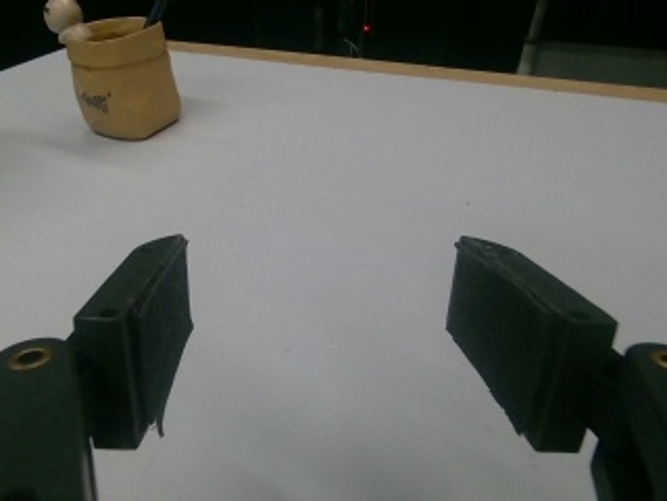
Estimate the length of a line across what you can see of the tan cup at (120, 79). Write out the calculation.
Physical size ≈ 7.4 cm
Opposite edges: (77, 90), (170, 67)
Size in the image = √((170 - 77)² + (90 - 67)²) = 96 px
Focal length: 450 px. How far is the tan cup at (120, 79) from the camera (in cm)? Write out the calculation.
Depth = focal length · physical size / size in the image = 450 · 7.4 / 96 = 34.7 cm
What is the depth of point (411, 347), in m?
0.181
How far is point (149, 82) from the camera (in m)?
0.344
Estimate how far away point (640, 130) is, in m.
0.299
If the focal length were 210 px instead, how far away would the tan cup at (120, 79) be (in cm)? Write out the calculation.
Depth = focal length · physical size / size in the image = 210 · 7.4 / 96 = 16.2 cm
